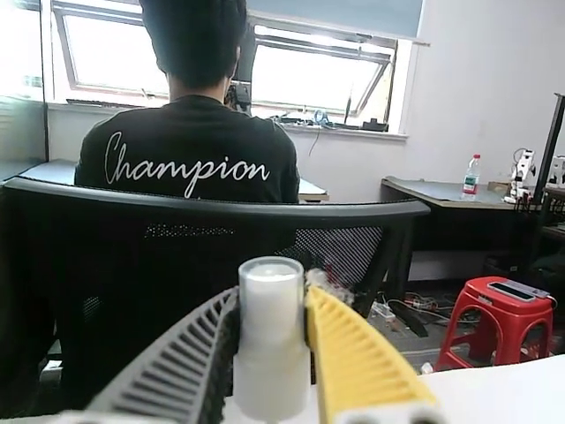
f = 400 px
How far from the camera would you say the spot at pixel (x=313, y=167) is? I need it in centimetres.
223.2 cm
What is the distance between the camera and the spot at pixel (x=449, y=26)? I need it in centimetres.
227.7 cm
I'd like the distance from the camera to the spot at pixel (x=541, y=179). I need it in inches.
79.2 in
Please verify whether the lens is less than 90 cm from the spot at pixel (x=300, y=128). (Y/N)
N
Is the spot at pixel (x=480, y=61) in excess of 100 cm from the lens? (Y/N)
Y
